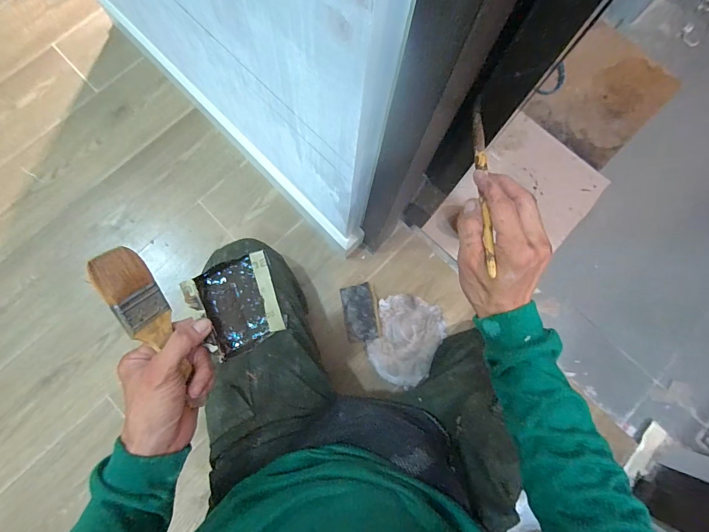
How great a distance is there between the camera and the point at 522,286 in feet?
1.095

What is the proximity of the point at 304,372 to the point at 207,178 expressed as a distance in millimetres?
529

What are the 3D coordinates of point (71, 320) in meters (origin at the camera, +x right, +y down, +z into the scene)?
(-0.617, 0.118, 0.741)

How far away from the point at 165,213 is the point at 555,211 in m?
0.897

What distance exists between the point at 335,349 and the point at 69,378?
0.571m

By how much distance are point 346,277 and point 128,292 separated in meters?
0.529

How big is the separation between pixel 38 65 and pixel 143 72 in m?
0.273

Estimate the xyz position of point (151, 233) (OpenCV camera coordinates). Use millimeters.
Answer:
(-467, -75, 785)

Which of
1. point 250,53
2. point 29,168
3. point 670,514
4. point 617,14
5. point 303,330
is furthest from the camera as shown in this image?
point 617,14

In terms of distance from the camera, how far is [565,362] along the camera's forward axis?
801mm

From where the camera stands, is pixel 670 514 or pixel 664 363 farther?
pixel 664 363

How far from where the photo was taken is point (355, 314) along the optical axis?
77.3cm

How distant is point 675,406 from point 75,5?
1.731 m

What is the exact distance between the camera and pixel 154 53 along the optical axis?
30.89 inches

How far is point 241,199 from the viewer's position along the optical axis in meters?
0.803

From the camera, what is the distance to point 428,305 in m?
0.765

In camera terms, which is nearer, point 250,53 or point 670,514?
point 250,53

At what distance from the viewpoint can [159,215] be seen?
79.4cm

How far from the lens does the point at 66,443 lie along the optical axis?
0.706 m

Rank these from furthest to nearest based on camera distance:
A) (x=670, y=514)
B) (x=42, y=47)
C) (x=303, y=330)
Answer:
(x=42, y=47) > (x=670, y=514) > (x=303, y=330)

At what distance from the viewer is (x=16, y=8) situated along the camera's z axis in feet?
2.877

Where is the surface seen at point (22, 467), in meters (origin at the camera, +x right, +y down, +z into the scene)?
(-0.671, 0.406, 0.688)
